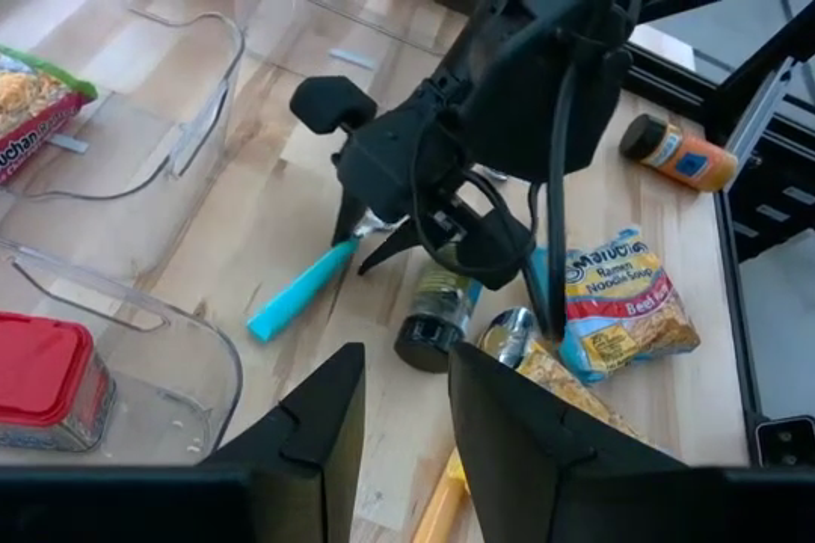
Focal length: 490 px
One person says the teal handle is left of the spice bottle located at (679, 153) in the camera view; another says right. Which word did the mistaken person use: right or left?

right

If a lamp at the camera lit two equally pale objects, which would get less light, the spice bottle located at (679, 153) or the teal handle?

the spice bottle

Counting objects from the left edge of the photo, would the teal handle be counted before the spice bottle located at (679, 153)?

yes

If the red-lidded container located at (5, 374) gets towed away from the middle of the image, which side goes last, left or right?

right

